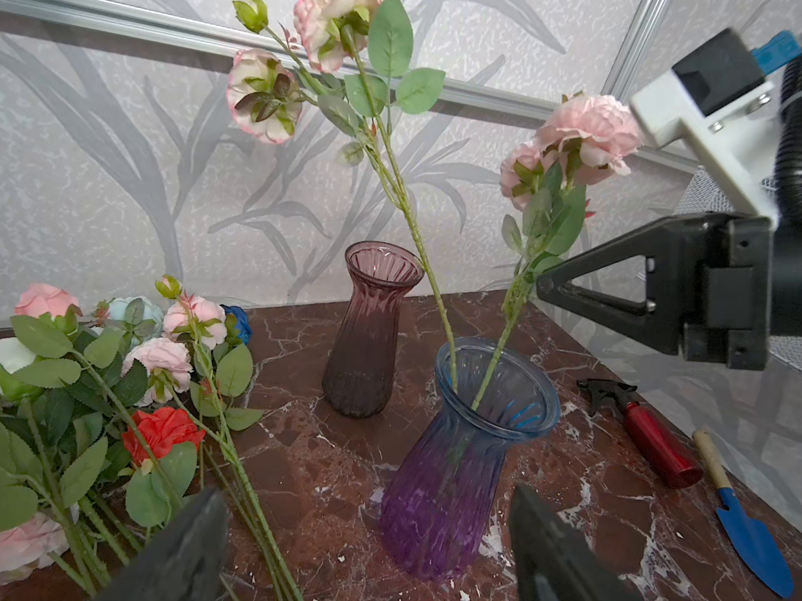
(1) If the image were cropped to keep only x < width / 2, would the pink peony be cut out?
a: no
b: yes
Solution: b
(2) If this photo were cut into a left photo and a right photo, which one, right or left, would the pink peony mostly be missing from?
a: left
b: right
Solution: a
